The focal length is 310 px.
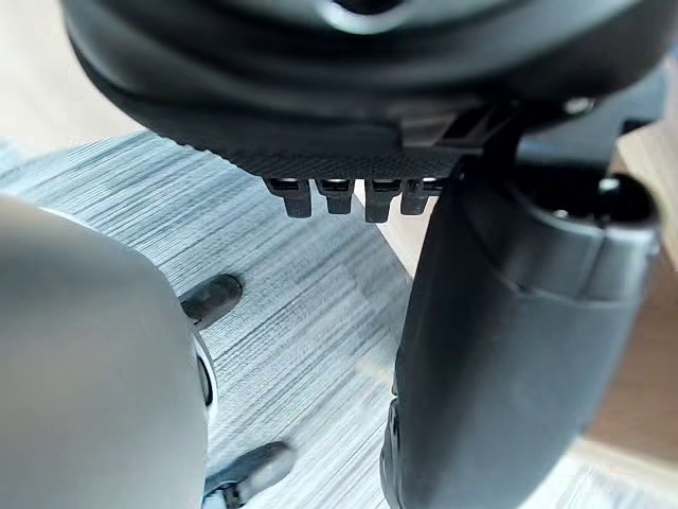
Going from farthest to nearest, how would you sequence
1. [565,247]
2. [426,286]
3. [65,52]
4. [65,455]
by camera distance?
[65,52]
[65,455]
[426,286]
[565,247]

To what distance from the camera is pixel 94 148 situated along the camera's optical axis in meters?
0.51

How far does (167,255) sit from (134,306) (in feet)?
1.39

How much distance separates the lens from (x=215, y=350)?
21.63 inches

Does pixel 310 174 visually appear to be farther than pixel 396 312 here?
No

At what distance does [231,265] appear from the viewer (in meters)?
0.57

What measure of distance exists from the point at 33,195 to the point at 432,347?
0.66 m

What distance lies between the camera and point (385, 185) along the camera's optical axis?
0.360 ft

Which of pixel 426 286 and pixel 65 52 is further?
pixel 65 52

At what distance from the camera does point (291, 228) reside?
2.031 ft

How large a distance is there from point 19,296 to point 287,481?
23.52 inches

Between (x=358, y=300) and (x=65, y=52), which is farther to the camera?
(x=358, y=300)

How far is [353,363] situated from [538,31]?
64.7 cm

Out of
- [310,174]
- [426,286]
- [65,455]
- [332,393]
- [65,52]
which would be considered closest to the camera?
[426,286]

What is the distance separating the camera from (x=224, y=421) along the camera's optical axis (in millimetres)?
545

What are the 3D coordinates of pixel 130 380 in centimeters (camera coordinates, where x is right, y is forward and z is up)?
(-10.1, 14.5, -5.0)

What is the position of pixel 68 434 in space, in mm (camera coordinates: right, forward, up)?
(-101, 111, -58)

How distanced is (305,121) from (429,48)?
0.02 meters

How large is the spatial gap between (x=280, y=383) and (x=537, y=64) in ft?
2.02

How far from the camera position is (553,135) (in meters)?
0.05

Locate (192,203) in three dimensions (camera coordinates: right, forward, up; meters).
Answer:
(-0.281, 0.556, 0.118)

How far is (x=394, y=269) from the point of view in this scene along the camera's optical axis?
0.70 metres

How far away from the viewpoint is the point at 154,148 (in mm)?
542
